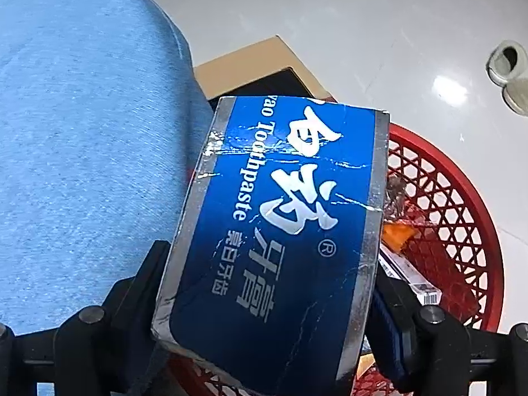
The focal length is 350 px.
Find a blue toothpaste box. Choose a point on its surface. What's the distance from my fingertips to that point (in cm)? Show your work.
Where the fingertips would meet: at (256, 248), depth ≈ 13.1 cm
Blue toothpaste box: at (265, 289), depth ≈ 8.0 cm
Forward = object depth - fingertip depth = 8.0 - 13.1 = -5.1 cm
Right of the fingertips ≈ 0.2 cm
Down from the fingertips ≈ -0.3 cm
Straight-line distance = √(forward² + right² + down²) = √((-5.1)² + 0.2² + (-0.3)²) = 5.1 cm
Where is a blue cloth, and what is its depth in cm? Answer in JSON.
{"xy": [16, 160], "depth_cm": 19.5}
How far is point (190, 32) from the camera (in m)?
1.276
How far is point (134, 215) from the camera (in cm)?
17.3
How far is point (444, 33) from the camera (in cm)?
120.7
